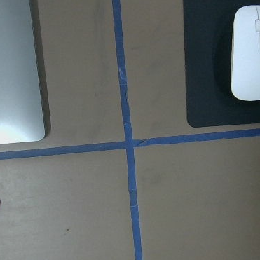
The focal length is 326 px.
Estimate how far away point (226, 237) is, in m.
0.447
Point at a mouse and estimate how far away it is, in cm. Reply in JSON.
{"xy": [256, 53], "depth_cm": 38.6}
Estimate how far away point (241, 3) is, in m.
0.399
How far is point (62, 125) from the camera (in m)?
0.424
